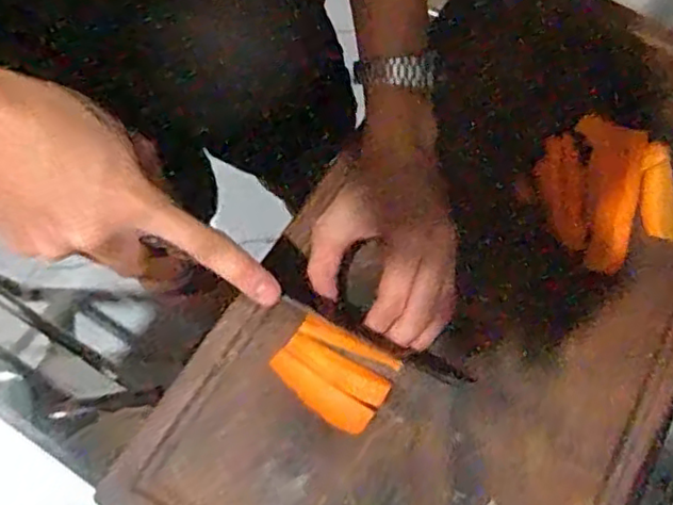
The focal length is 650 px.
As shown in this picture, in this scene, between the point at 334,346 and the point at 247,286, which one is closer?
the point at 247,286

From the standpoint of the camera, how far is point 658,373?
17.21 inches

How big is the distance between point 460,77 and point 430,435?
24.7 cm

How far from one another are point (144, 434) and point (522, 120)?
32.9 cm

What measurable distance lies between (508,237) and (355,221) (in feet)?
0.361

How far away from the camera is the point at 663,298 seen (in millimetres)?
447

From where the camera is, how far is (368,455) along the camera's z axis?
1.520ft

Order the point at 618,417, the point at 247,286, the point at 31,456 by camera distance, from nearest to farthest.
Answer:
the point at 247,286
the point at 618,417
the point at 31,456

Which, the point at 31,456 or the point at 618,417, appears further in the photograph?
the point at 31,456

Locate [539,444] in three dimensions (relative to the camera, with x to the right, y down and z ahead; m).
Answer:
(0.137, 0.128, 0.445)

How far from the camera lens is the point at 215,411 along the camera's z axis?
0.490 m

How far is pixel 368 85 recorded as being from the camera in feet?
1.504

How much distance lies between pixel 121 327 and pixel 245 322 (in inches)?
3.05

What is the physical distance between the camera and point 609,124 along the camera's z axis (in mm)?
471

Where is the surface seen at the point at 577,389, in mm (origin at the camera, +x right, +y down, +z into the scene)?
(168, 96, 449)

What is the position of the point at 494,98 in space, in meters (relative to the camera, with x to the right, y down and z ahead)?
(0.119, -0.115, 0.472)

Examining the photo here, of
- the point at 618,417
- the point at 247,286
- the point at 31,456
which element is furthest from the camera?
the point at 31,456

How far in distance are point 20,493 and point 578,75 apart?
19.39 inches

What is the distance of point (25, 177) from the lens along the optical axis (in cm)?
38.0

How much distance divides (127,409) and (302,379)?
0.110 metres

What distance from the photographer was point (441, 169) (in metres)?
0.458

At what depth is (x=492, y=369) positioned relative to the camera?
0.456m
